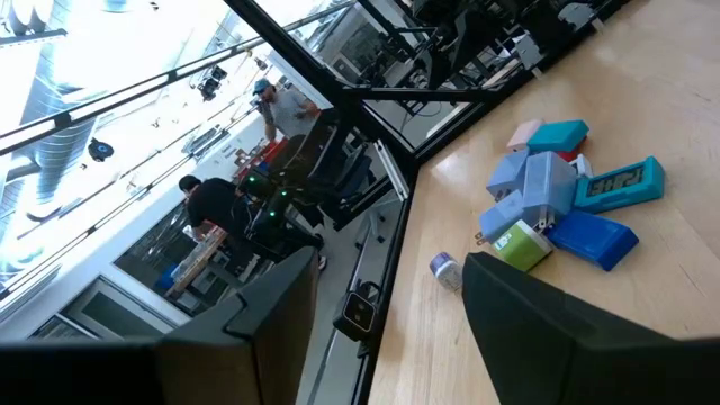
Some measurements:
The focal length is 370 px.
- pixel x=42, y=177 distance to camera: 12 feet.
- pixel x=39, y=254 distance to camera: 12 feet.
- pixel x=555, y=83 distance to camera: 2 feet.
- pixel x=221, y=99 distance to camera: 16 feet.
